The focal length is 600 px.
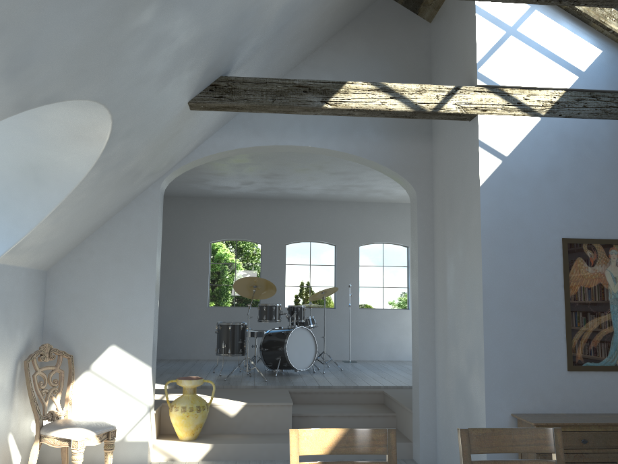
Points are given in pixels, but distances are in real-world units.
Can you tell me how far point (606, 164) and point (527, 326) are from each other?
4.94ft

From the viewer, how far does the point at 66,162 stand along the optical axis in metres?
4.33

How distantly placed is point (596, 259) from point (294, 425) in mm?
3641

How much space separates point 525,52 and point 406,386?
4.40 m

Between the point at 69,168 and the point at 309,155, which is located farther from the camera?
the point at 309,155

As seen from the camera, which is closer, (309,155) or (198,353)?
(309,155)

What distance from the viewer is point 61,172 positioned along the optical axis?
4.39 metres

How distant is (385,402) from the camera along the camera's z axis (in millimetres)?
7312

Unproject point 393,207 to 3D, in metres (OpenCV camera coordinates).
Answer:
(1.60, -0.47, 11.36)

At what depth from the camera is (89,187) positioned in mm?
4674

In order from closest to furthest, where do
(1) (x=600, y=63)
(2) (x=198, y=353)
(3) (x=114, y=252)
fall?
(1) (x=600, y=63), (3) (x=114, y=252), (2) (x=198, y=353)

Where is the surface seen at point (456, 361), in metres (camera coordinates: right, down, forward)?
(1.30, 1.14, 5.29)

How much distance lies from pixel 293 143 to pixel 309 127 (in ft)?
0.76

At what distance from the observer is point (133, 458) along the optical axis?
5.55 m

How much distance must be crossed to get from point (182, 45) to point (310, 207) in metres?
7.50

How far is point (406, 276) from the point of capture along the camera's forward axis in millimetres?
11336

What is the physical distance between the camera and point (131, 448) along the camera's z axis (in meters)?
5.55

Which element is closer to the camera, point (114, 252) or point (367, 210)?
point (114, 252)

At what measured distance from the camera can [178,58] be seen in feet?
12.8

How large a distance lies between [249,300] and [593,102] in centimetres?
732

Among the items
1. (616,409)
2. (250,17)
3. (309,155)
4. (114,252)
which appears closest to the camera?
(250,17)

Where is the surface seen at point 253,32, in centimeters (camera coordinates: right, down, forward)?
(-42, -150, 448)

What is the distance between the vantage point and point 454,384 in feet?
17.5
